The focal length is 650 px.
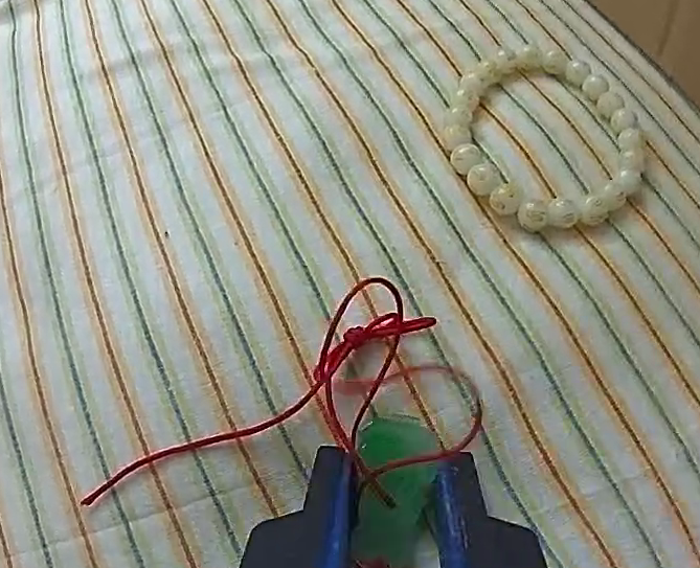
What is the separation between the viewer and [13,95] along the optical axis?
0.174 metres

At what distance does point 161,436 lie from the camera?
123 millimetres

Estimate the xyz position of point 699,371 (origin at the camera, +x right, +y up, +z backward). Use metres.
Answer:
(0.079, -0.019, -0.130)

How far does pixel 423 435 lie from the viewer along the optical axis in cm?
12.2

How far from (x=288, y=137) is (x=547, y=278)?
74 millimetres

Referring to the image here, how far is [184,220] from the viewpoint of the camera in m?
0.149

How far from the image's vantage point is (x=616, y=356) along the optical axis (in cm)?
13.2

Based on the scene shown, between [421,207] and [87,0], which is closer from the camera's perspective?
[421,207]

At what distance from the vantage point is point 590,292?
14.0 cm

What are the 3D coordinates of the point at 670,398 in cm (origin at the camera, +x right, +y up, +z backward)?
(7.0, -2.5, -12.7)

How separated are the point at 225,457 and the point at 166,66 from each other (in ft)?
0.381

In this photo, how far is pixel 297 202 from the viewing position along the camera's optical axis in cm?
15.2

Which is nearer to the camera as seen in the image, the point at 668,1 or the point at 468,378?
the point at 468,378

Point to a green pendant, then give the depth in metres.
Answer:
[403, 508], 0.114 metres

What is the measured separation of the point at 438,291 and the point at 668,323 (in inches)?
2.14

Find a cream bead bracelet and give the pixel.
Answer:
[545, 137]

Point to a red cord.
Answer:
[344,367]

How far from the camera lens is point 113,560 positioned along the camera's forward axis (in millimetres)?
111

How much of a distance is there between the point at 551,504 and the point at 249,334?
71 mm

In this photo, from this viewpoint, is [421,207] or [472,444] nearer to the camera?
[472,444]
